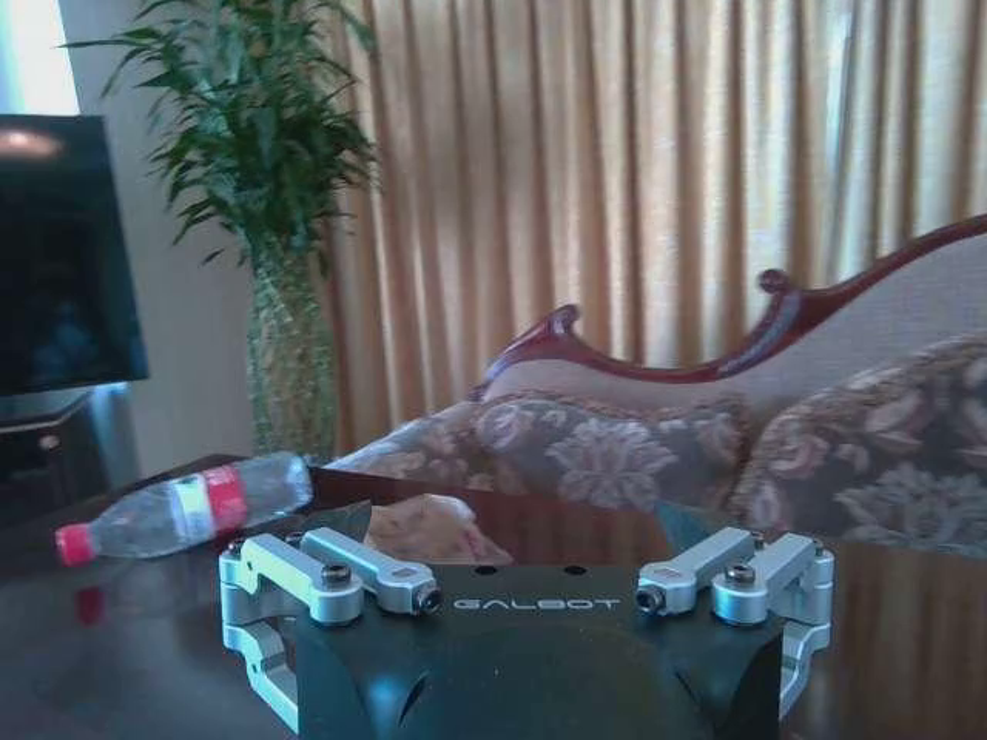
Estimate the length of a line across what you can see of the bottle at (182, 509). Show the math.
Actual size ≈ 6.0 cm
Endpoints: (172, 479), (193, 542)
Size in pixels = √((193 - 172)² + (542 - 479)²) = 66 px
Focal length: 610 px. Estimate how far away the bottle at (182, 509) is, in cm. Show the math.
Distance = focal length · actual size / size in pixels = 610 · 6.0 / 66 = 55.5 cm
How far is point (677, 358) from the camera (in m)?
2.188
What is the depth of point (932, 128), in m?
1.777
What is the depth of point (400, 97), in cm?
252.5
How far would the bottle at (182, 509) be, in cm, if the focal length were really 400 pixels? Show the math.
Distance = focal length · actual size / size in pixels = 400 · 6.0 / 66 = 36.4 cm
